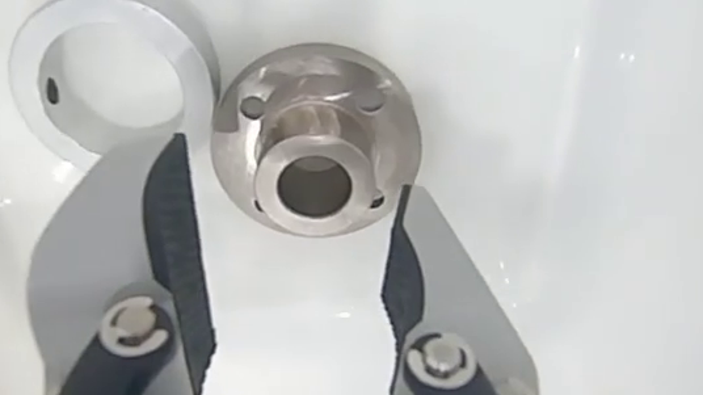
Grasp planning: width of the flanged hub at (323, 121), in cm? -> 5.4 centimeters.
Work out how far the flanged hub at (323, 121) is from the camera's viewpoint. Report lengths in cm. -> 15.0 centimeters.
